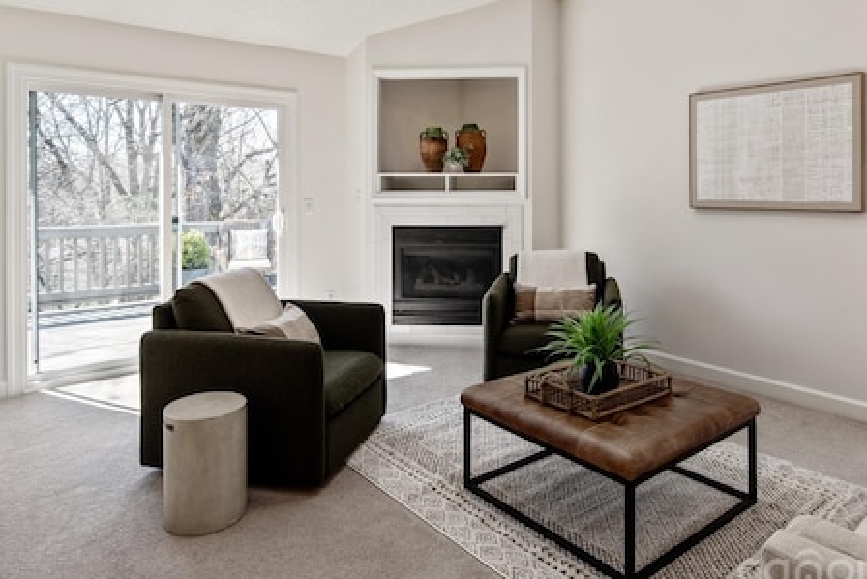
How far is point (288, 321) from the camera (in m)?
2.98
